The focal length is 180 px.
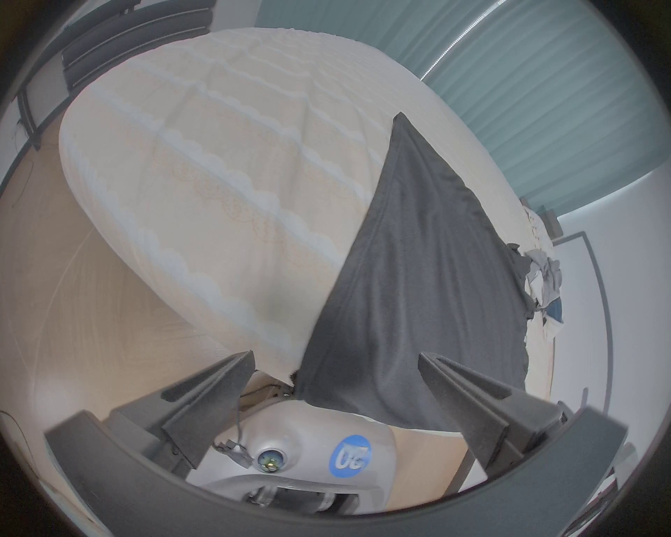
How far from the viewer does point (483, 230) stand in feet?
0.987

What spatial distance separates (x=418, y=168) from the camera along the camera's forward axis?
0.763 feet

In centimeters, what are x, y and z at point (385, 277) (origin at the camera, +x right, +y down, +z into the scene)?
(4.5, 0.8, 15.6)

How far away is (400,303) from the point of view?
156 millimetres

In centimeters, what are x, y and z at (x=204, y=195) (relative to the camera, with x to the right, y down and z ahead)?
(-9.4, -5.3, 10.9)

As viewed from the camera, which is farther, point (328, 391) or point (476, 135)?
point (476, 135)

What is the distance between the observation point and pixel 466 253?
23.6 centimetres

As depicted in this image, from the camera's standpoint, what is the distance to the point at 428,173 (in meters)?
0.243

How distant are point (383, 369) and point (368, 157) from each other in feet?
0.738

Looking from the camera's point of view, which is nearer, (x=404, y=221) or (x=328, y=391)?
(x=328, y=391)

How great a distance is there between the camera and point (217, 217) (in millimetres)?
111

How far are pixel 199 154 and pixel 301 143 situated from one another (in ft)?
0.313

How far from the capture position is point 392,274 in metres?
0.160

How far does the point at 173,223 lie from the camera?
9.7cm

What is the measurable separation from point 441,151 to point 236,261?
0.452 meters

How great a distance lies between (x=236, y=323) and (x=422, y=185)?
0.879 feet

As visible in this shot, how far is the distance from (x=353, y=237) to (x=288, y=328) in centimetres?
9.2

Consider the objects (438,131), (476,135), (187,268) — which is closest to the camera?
(187,268)

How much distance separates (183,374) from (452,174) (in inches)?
31.26

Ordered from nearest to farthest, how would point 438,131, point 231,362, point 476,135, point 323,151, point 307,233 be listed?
point 231,362 < point 307,233 < point 323,151 < point 438,131 < point 476,135

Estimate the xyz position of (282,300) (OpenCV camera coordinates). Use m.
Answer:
(-0.036, 0.022, 0.121)

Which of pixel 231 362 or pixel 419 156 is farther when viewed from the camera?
pixel 419 156

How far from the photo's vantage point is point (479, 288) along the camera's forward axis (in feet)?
0.773
